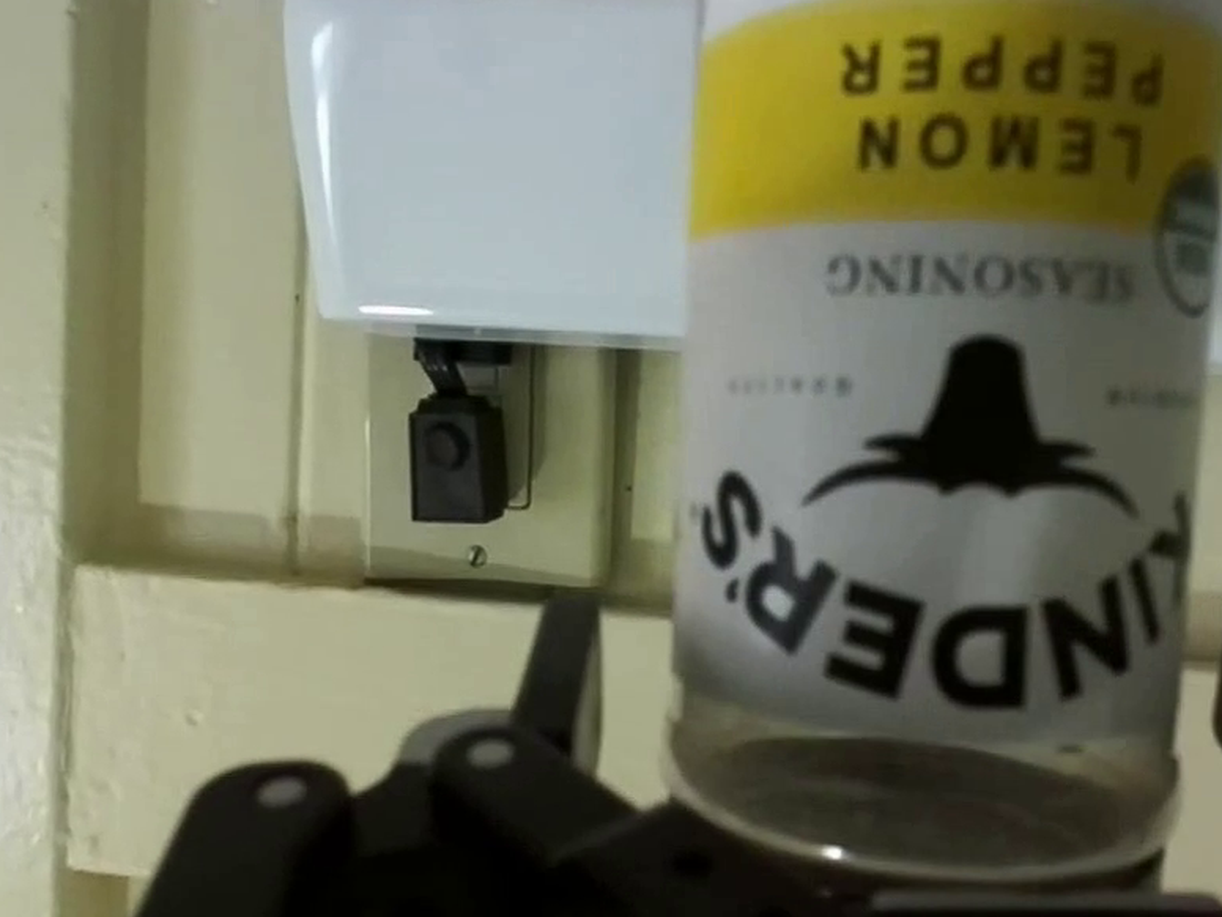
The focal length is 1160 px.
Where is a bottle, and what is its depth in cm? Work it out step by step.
Position in the image: (951, 460)
Opposite edges: (683, 395), (1199, 419)
Size in the image = sqrt((1199 - 683)**2 + (419 - 395)**2) = 517 px
Physical size ~ 5.9 cm
Depth = focal length * physical size / size in the image = 1160 * 5.9 / 517 = 13.2 cm
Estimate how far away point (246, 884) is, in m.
0.094
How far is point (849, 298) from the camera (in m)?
0.125
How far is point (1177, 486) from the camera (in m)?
0.130
